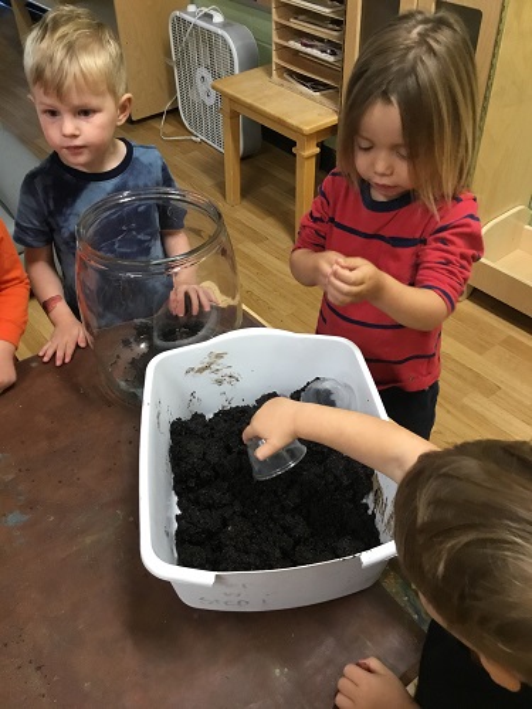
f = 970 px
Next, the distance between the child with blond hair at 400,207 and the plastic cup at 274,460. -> 42.8 centimetres
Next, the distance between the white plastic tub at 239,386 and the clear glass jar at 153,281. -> 18.4 centimetres
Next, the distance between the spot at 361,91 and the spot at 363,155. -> 8.3 centimetres
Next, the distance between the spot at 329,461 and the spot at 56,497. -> 34.0 centimetres
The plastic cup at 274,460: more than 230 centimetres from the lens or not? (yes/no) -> no
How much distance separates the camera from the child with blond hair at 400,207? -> 136.3 centimetres
